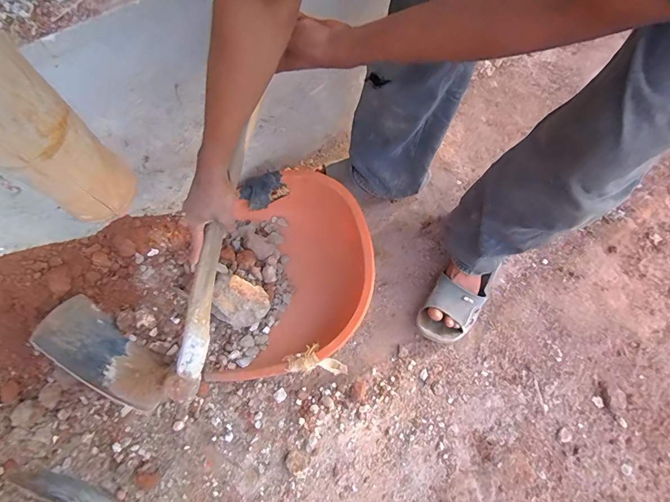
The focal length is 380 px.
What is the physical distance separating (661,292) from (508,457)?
1.611 feet

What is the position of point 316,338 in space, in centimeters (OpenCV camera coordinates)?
(-3.9, 18.3, 80.2)

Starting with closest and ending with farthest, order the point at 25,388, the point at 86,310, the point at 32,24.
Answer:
the point at 32,24 < the point at 86,310 < the point at 25,388

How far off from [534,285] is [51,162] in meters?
0.882

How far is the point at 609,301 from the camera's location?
82.2cm

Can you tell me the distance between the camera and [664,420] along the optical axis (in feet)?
2.440

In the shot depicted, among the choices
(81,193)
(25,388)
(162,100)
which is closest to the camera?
(81,193)

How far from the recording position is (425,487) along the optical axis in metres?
0.729

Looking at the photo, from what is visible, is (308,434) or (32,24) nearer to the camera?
(32,24)

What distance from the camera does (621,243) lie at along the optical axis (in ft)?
2.851

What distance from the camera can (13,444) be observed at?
0.735 m

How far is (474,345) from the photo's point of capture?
2.660ft

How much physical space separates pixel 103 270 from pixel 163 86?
0.383 meters

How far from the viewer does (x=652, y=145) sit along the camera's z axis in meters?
0.415

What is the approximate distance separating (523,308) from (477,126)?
1.525 ft

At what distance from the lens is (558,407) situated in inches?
29.89

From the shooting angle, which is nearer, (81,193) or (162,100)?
(81,193)

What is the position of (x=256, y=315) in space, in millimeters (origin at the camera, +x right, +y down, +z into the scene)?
(-161, 132, 783)

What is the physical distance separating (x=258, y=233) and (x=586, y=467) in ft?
2.642

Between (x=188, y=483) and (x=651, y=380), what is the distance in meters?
0.938

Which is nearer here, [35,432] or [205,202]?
[205,202]

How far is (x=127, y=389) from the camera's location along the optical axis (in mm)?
636

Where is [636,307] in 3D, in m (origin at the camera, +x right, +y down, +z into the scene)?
(0.641, 0.120, 0.815)
